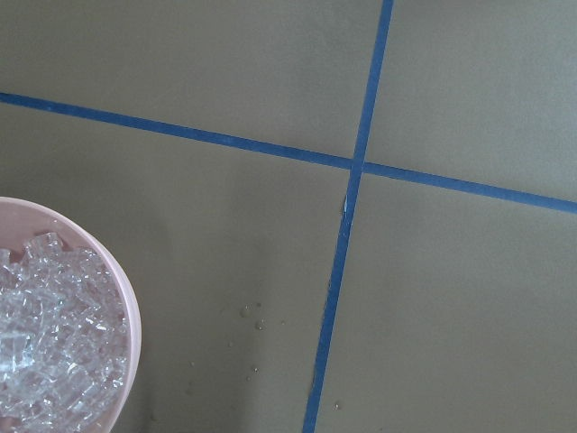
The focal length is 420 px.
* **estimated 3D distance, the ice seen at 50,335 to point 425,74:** 0.387 m
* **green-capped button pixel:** green-capped button not visible
